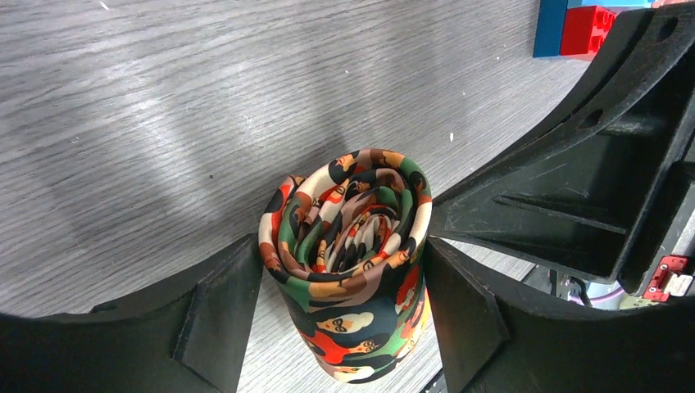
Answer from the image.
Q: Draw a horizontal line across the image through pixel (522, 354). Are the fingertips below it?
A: No.
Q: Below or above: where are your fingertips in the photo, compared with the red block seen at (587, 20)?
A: Below.
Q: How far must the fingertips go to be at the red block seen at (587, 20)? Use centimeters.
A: Approximately 24.6cm.
